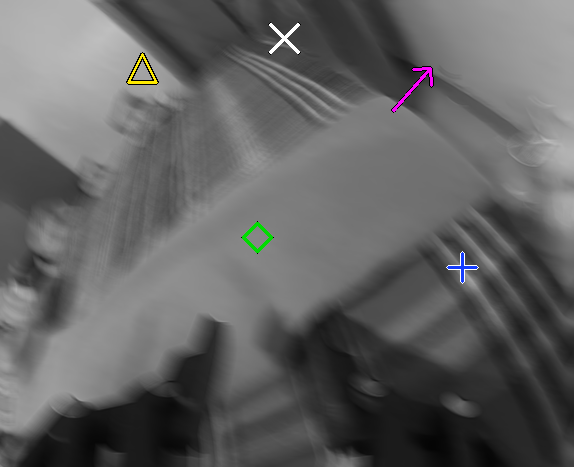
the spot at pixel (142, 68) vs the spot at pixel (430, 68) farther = The spot at pixel (142, 68)
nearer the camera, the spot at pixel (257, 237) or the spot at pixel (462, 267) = The spot at pixel (462, 267)
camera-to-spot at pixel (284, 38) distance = 1.7 m
